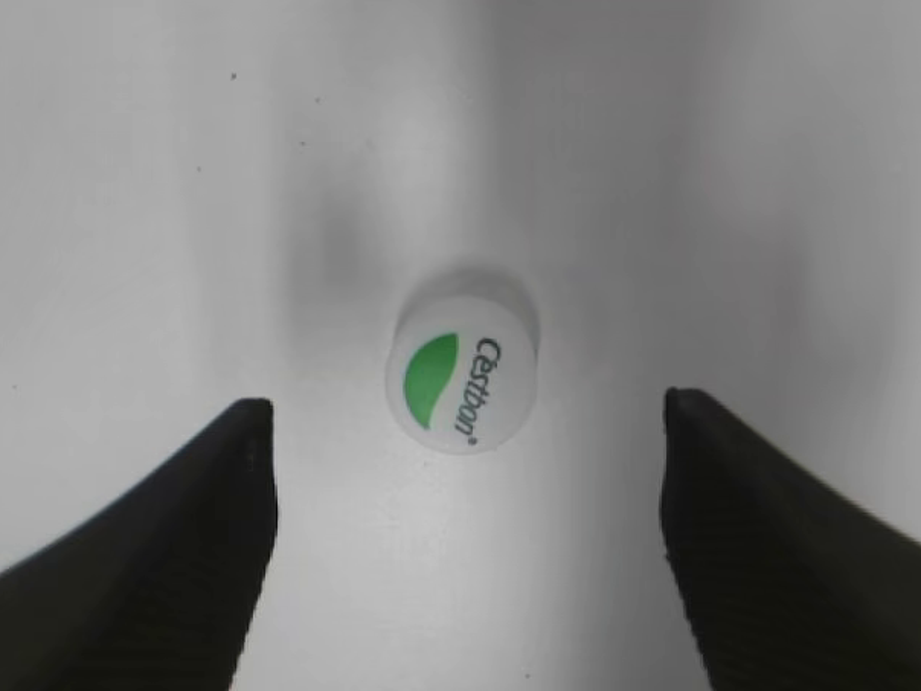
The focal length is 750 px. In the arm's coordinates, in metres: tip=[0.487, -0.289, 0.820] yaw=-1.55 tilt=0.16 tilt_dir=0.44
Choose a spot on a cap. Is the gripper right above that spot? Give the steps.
Cap: at (459, 374)
Where the gripper would land: (475, 383)
Error right in the image ≈ -0.003 m
Error up in the image ≈ 0.002 m
Image right, in the arm's axes = (cos(yaw), sin(yaw)) = (cos(-1.55), sin(-1.55)) = (0.021, -1.000)
Image up, in the arm's axes = (-sin(yaw), cos(yaw)) = (1.000, 0.021)
Move = error right × image right + error up × image up = -0.003 × (0.021, -1.000) + 0.002 × (1.000, 0.021) = (0.002, 0.003) m
New position = tip + move = (0.487, -0.289) + (0.002, 0.003) = (0.489, -0.286) m
Length of the move = √(0.002² + 0.003²) = 0.004 m
Lined up (within 0.02 m)? 0.004 < 0.02, so yes
